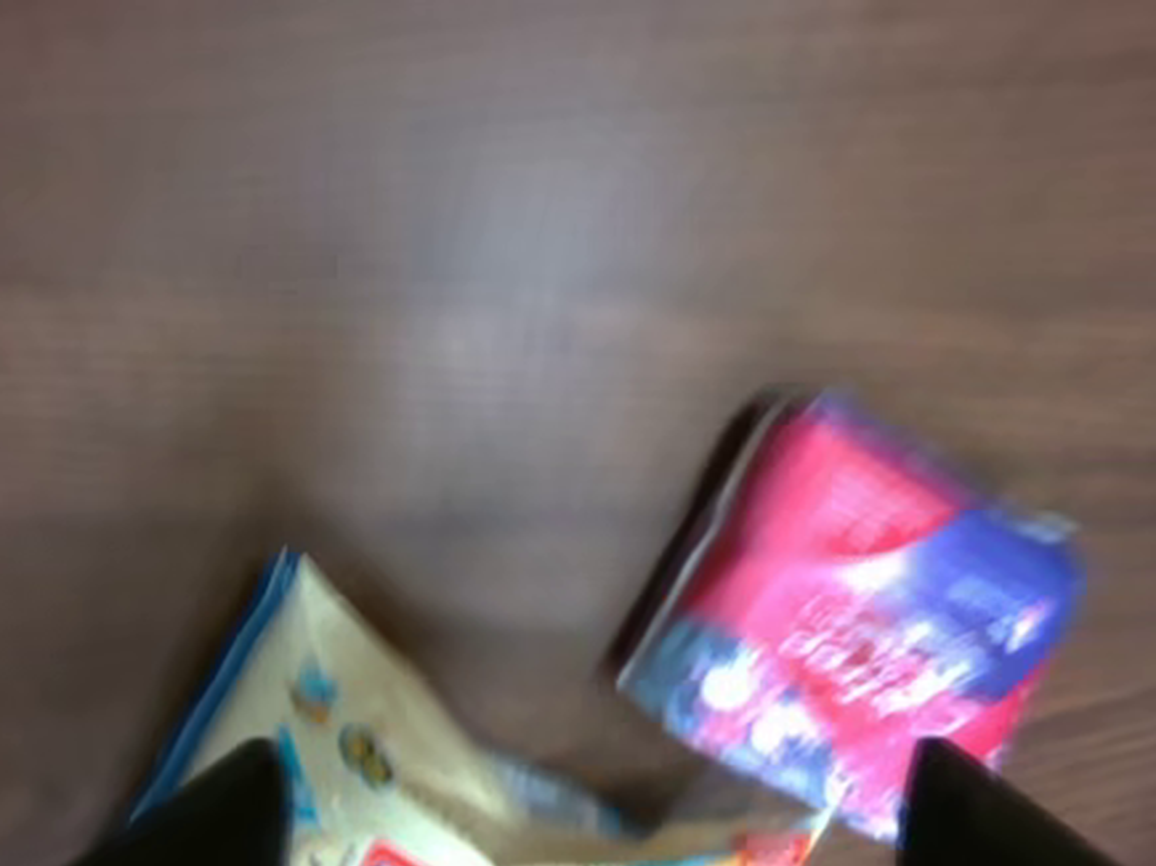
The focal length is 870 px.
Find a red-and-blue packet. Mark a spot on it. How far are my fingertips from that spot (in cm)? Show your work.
Where the fingertips would meet: pixel (571, 786), depth ≈ 9.5 cm
Red-and-blue packet: pixel (846, 628), depth ≈ 28.3 cm
Ahead = object depth − fingertip depth = 28.3 − 9.5 = 18.8 cm
Right of the fingertips ≈ 8.8 cm
Down from the fingertips ≈ 1.5 cm
Total distance = √(ahead² + right² + down²) = √(18.8² + 8.8² + 1.5²) = 20.8 cm
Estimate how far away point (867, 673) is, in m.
0.29
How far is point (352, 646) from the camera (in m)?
0.27
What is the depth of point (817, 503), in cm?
28.2
